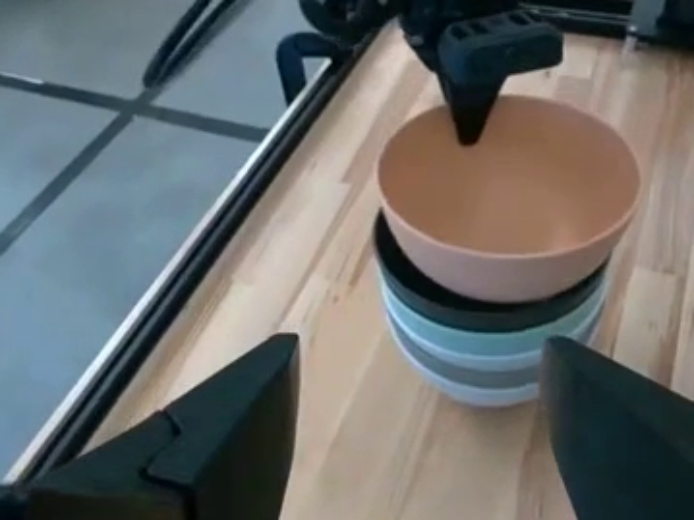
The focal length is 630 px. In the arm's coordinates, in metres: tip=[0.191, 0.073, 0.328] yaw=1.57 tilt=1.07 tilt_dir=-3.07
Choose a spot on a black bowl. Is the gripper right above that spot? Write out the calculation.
Black bowl: at (459, 312)
Where the gripper would land: below the image
Error right in the image ≈ 0.012 m
Error up in the image ≈ 0.150 m
Image right, in the arm's axes = (cos(yaw), sin(yaw)) = (cos(1.57), sin(1.57)) = (0.001, 1.000)
Image up, in the arm's axes = (-sin(yaw), cos(yaw)) = (-1.000, 0.001)
Move = error right * image right + error up * image up = 0.012 * (0.001, 1.000) + 0.150 * (-1.000, 0.001) = (-0.150, 0.012) m
Target = tip + move = (0.191, 0.073) + (-0.150, 0.012) = (0.041, 0.085) m
Distance to move = sqrt((-0.150)^2 + 0.012^2) = 0.150 m
Lined up (within 0.02 m)? 0.150 >= 0.02, so no
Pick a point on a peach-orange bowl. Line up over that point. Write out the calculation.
Peach-orange bowl: at (511, 207)
Where the gripper would land: below the image
Error right in the image ≈ 0.053 m
Error up in the image ≈ 0.232 m
Image right, in the arm's axes = (cos(yaw), sin(yaw)) = (cos(1.57), sin(1.57)) = (0.001, 1.000)
Image up, in the arm's axes = (-sin(yaw), cos(yaw)) = (-1.000, 0.001)
Move = error right * image right + error up * image up = 0.053 * (0.001, 1.000) + 0.232 * (-1.000, 0.001) = (-0.232, 0.053) m
Target = tip + move = (0.191, 0.073) + (-0.232, 0.053) = (-0.041, 0.126) m
Distance to move = sqrt((-0.232)^2 + 0.053^2) = 0.238 m
Lined up to begin with (within 0.02 m)? 0.238 >= 0.02, so no
